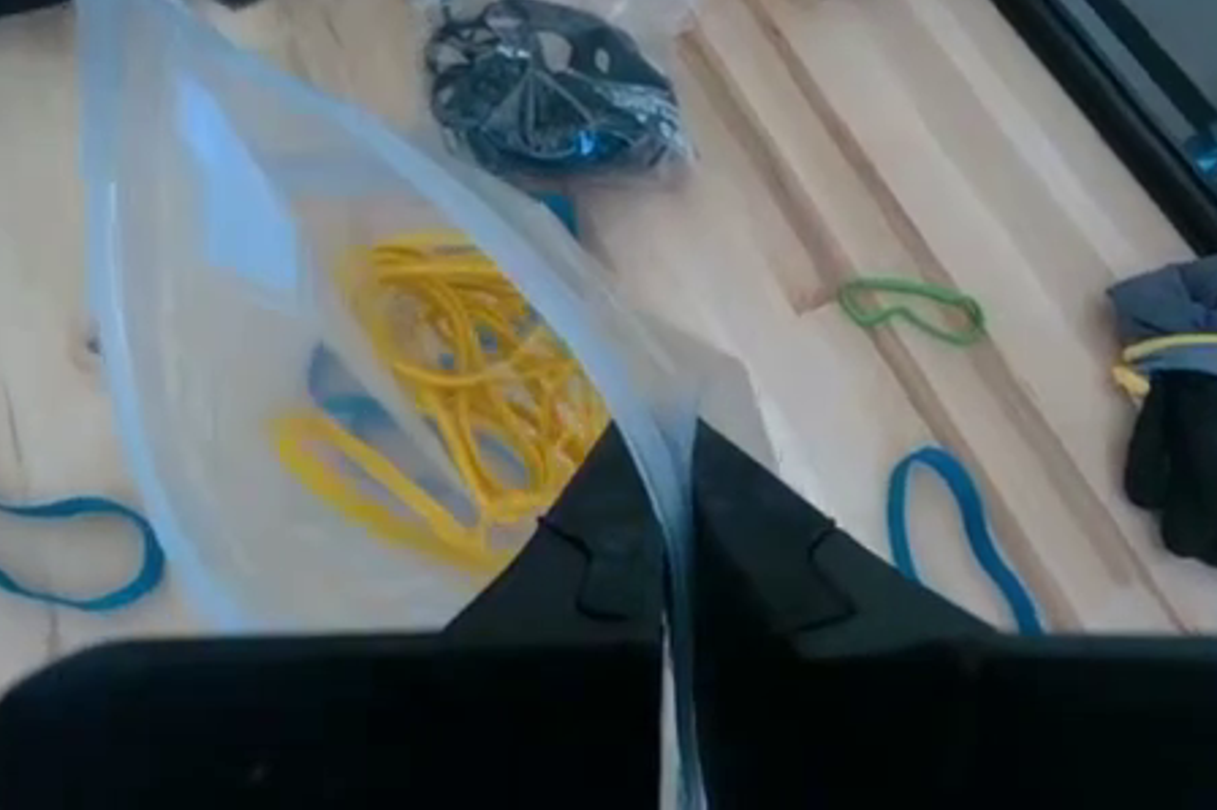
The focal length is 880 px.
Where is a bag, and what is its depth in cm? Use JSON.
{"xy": [558, 25], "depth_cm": 44.2}
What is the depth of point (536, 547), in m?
0.070
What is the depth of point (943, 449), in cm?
41.7
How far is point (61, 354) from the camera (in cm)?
39.5
